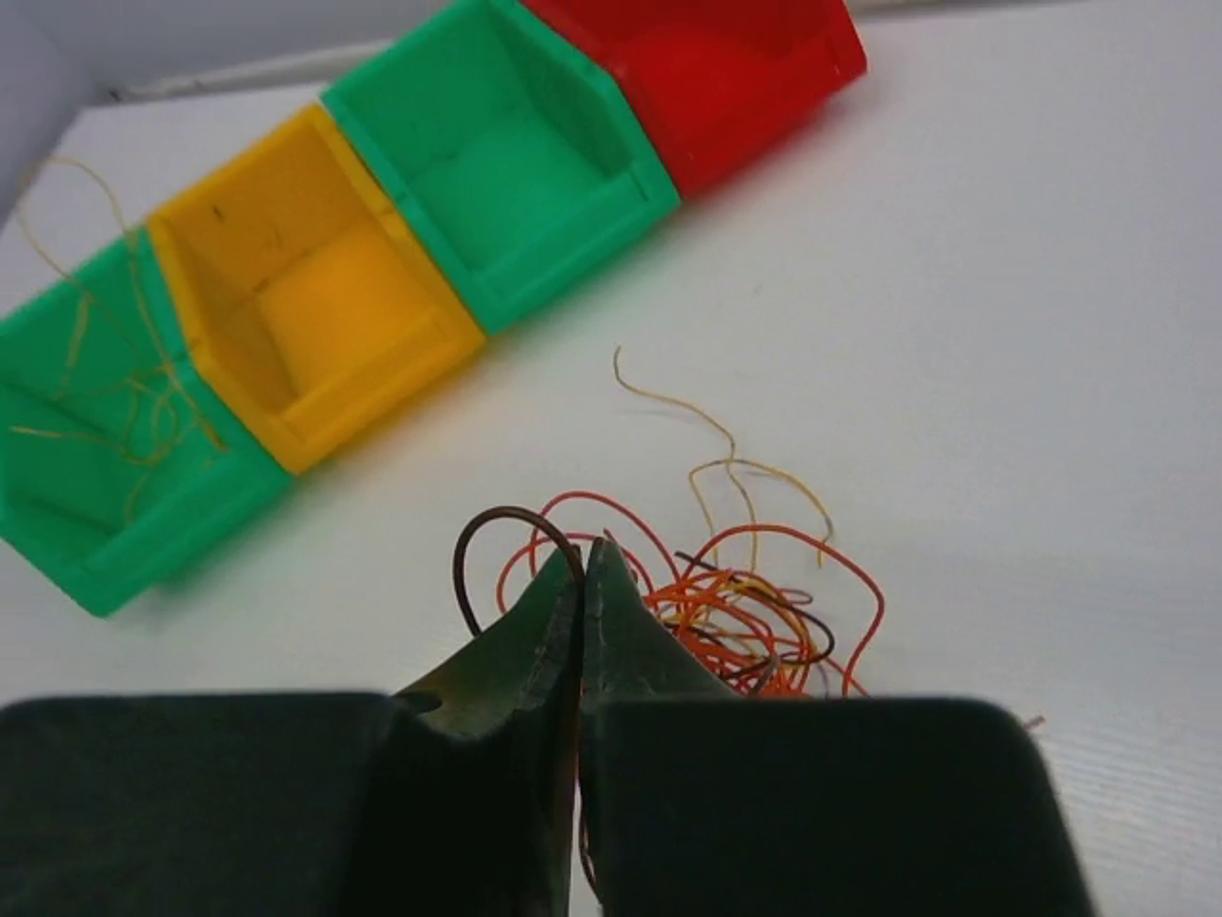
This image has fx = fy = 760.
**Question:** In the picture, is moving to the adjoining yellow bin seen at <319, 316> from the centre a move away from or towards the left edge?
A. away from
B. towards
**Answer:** B

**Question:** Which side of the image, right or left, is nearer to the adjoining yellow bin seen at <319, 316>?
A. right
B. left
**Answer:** B

